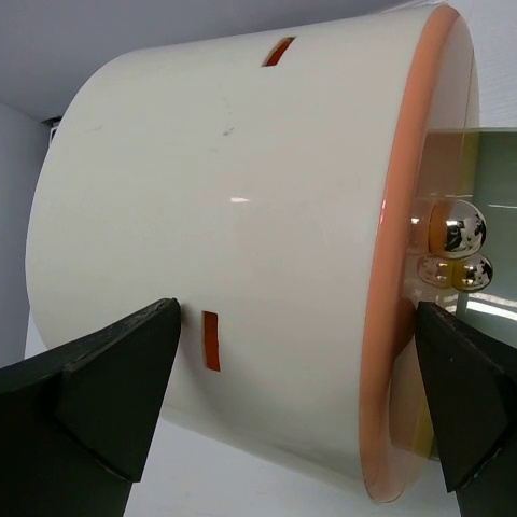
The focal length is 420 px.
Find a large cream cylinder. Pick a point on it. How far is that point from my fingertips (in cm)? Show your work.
Where the fingertips would meet: at (295, 310), depth: about 14.9 cm
Large cream cylinder: at (231, 177), depth: about 13.5 cm
Ahead = object depth - fingertip depth = 13.5 - 14.9 = -1.4 cm
Right of the fingertips: about -2.0 cm
Down from the fingertips: about -4.4 cm
Straight-line distance = sqrt(ahead^2 + right^2 + down^2) = sqrt((-1.4)^2 + (-2.0)^2 + (-4.4)^2) = 5.0 cm
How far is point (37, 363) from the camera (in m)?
0.087
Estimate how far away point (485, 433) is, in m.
0.088
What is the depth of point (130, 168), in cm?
15.3
